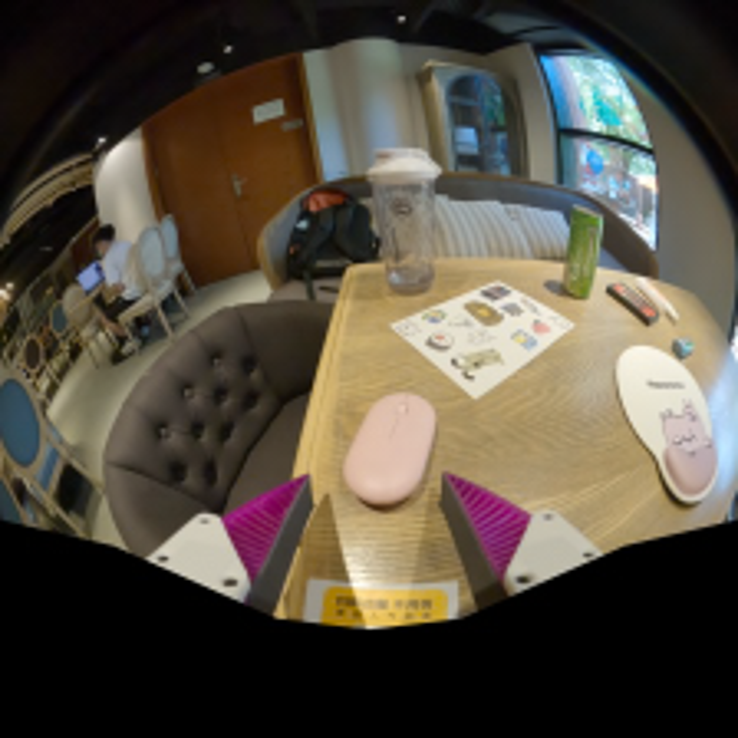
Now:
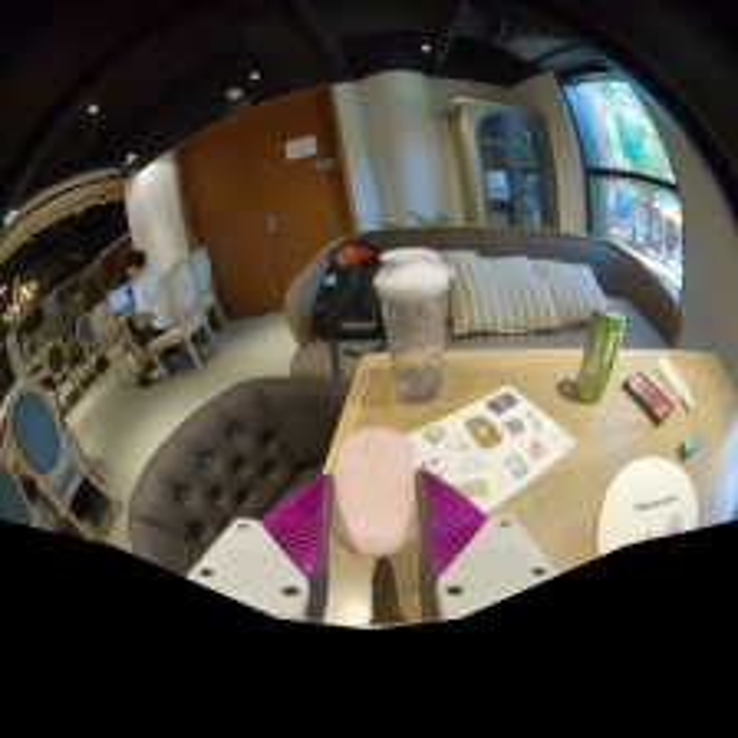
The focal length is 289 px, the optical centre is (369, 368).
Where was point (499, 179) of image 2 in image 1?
[468, 135]
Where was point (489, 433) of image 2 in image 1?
[489, 314]
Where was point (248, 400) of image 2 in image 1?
[229, 326]
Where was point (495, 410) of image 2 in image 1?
[490, 297]
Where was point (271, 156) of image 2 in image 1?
[238, 121]
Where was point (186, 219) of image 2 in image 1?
[152, 190]
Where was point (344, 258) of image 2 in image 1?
[314, 205]
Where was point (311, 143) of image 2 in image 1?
[278, 106]
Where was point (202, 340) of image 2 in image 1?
[172, 308]
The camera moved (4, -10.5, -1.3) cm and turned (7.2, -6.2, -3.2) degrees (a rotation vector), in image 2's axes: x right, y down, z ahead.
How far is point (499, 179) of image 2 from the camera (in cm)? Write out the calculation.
In image 1: (468, 135)
Lens distortion: too large to triangulate
Depth ≈ 188.2 cm
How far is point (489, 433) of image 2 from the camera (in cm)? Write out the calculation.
In image 1: (489, 314)
Lens distortion: too large to triangulate
Depth ≈ 35.9 cm
